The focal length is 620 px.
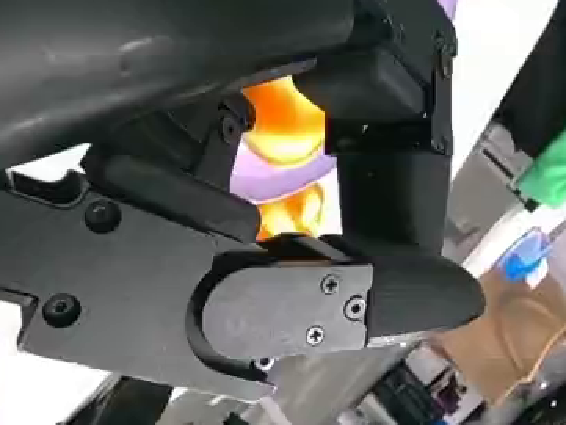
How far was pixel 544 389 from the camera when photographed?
532.1 centimetres

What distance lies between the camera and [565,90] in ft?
2.671

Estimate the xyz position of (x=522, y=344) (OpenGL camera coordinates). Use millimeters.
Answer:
(618, -343, -1535)

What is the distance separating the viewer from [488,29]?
0.528m

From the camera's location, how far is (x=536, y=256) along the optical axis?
1.359m

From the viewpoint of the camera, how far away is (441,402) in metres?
5.048

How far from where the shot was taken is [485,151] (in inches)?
40.02

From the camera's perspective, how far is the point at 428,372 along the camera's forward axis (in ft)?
16.773

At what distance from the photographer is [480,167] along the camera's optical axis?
105.6 centimetres

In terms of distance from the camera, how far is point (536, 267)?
1419 millimetres

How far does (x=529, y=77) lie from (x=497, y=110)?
8.9 cm

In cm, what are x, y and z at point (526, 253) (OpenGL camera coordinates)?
(55.9, -9.5, -137.0)

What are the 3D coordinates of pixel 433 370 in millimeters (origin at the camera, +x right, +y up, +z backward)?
(1263, -1340, -5096)
